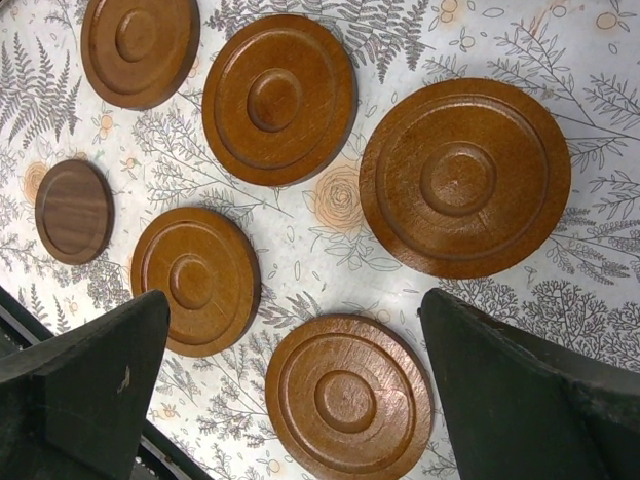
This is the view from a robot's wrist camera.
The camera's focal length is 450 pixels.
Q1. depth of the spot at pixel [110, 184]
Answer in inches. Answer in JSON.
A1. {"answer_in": 14.0}

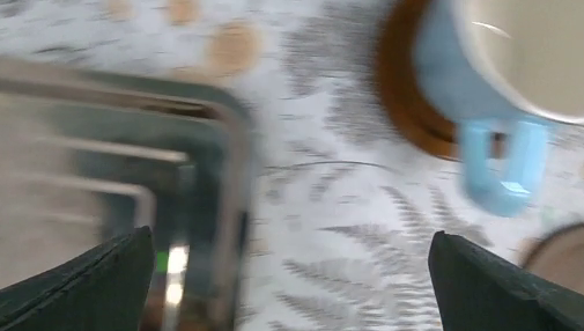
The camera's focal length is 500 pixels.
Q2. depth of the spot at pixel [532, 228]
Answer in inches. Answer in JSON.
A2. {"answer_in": 11.3}

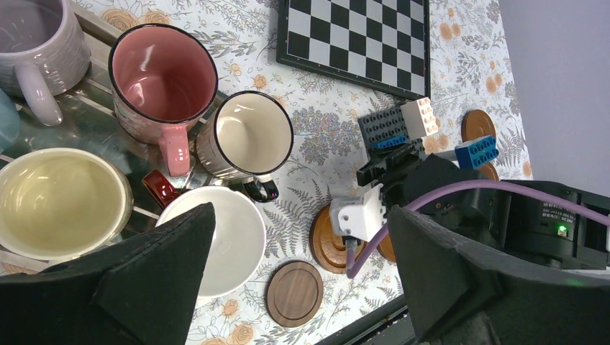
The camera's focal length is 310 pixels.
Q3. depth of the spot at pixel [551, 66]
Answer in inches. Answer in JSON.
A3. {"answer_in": 29.8}

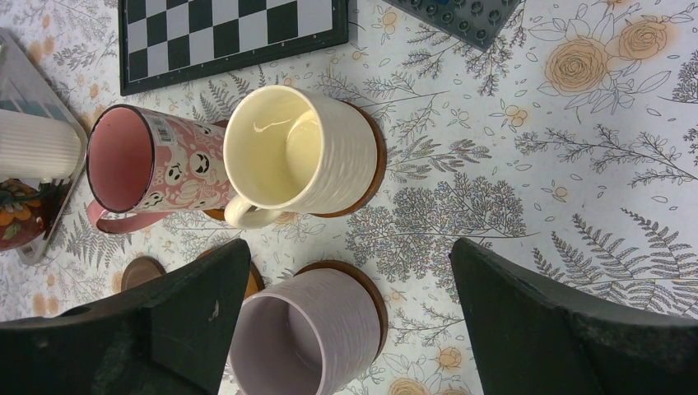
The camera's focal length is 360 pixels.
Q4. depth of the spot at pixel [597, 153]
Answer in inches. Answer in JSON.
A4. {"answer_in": 9.9}

